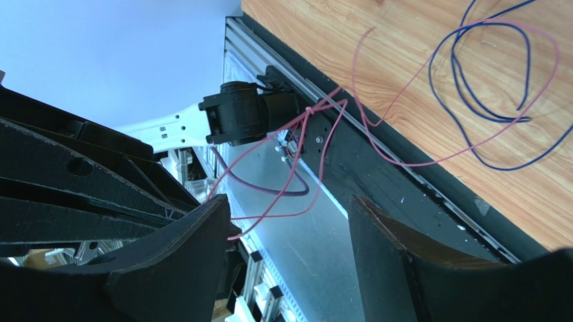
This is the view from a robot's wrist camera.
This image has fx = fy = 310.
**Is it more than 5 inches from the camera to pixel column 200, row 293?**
nope

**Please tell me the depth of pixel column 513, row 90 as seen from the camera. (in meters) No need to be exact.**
0.24 meters, roughly.

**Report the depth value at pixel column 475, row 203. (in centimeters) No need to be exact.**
That's 31 centimeters.

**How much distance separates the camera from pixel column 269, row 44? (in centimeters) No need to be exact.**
The depth is 58 centimeters.

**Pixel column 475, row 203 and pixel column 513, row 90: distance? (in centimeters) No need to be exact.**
Roughly 12 centimeters in a straight line.

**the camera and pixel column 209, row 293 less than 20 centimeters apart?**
yep

